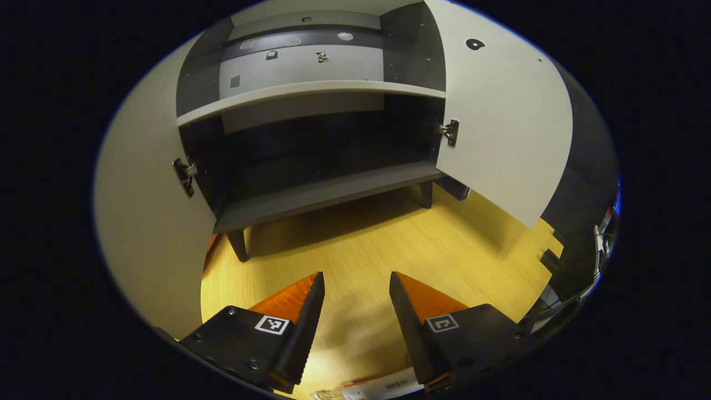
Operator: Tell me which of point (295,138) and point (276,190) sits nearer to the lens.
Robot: It's point (276,190).
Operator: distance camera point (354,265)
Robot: About 0.274 meters.
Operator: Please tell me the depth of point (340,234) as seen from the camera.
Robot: Close to 0.337 meters.
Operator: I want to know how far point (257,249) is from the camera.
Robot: Approximately 0.296 meters.
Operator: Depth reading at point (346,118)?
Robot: Point (346,118) sits about 0.432 meters away.
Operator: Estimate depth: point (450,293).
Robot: Estimated at 0.213 meters.
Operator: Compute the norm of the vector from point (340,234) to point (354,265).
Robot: About 0.084 meters apart.
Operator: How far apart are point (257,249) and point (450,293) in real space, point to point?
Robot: Around 0.351 meters.
